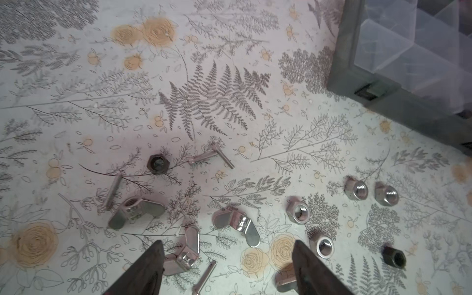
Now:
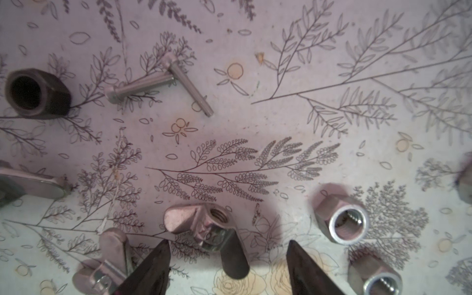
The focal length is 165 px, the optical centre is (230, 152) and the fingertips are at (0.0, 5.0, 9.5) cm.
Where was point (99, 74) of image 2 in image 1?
[182, 153]
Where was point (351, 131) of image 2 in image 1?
[294, 171]
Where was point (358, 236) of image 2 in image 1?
[307, 218]
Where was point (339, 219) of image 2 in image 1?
[297, 213]
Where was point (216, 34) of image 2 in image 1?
[232, 136]
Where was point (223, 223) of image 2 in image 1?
[246, 216]
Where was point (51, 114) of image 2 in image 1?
[162, 172]
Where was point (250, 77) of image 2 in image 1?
[248, 151]
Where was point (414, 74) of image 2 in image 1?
[313, 146]
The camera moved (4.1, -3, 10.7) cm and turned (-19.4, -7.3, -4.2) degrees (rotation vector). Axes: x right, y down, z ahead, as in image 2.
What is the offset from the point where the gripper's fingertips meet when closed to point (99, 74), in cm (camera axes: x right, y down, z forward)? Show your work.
Match in image 1: (182, 153)
Lens distortion: small
With the camera's turn undone = (182, 153) rotated by (19.4, 7.3, 4.2) degrees = (204, 93)
Disparity in x = 204 − 99 = 105 px
Pixels from centre = 204 − 230 = -26 px
Depth = (focal length × move right − pixels from centre × move ahead) / disparity = (165 × 4.1 − (-26) × 10.7) / 105 = (676.5 − (-278.2)) / 105 = 954.7 / 105 = 9.1 cm
Right of the camera ≈ -7.2 cm
Down from the camera ≈ -4.0 cm
From the fingertips = (right, down, depth) − fingertips = (-7.2, -4.0, 9.1) − (0.0, 5.0, 9.5) = (-7.2, -9.0, -0.4) cm
Is that point where the fingertips would close? no
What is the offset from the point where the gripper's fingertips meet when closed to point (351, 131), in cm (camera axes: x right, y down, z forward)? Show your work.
Match in image 1: (294, 171)
Lens distortion: small
With the camera's turn undone = (294, 171) rotated by (19.4, 7.3, 4.2) degrees = (321, 120)
Disparity in x = 321 − 351 = -30 px
Pixels from centre = 321 − 230 = 91 px
Depth = (focal length × move right − pixels from centre × move ahead) / disparity = (165 × 4.1 − 91 × 10.7) / (-30) = (676.5 − 973.7) / (-30) = -297.2 / (-30) = 9.9 cm
Right of the camera = (x − centre x) × depth / focal length = (351 − 230) × 9.9 / 165 = 7.3 cm
Down from the camera = (y − centre y) × depth / focal length = (131 − 152) × 9.9 / 165 = -1.3 cm
From the fingertips = (right, down, depth) − fingertips = (7.3, -1.3, 9.9) − (0.0, 5.0, 9.5) = (7.3, -6.3, 0.4) cm
Is that point where the fingertips would close? no
